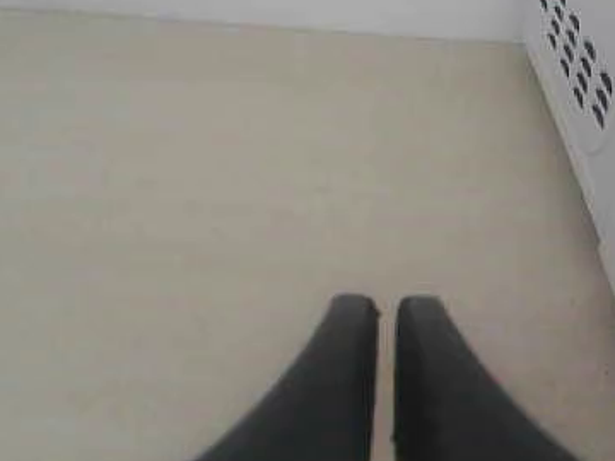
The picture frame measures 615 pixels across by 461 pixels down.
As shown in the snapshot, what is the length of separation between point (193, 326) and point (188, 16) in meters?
0.342

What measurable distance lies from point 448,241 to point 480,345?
7.7 cm

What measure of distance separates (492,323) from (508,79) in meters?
0.265

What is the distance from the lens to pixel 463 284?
1.379 feet

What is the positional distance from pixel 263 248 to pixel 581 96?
7.82 inches

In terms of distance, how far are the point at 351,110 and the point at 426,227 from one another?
13.6cm

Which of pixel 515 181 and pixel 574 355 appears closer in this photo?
pixel 574 355

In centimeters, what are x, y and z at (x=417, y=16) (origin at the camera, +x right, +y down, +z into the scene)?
(8.6, -16.8, 64.3)

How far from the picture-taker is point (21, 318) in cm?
40.2

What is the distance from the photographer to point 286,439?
8.0 cm

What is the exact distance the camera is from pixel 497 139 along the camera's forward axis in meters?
0.534

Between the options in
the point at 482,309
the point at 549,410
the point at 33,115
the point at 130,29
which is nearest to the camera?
the point at 549,410

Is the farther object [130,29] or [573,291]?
[130,29]

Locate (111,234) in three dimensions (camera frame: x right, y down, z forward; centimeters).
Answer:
(-10.0, 0.1, 45.2)

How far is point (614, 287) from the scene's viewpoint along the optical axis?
0.410 metres

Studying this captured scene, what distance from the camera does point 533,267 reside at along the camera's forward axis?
43.1 centimetres

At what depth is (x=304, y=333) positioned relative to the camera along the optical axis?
39.4 cm

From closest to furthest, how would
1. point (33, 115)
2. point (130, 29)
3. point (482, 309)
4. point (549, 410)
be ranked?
point (549, 410)
point (482, 309)
point (33, 115)
point (130, 29)

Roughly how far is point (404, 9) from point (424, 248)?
0.881 ft

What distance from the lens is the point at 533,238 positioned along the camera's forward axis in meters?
0.451

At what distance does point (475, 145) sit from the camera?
1.732 feet

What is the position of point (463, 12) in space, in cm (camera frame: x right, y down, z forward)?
(12.1, -17.0, 63.7)

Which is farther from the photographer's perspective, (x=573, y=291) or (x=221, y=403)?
(x=573, y=291)
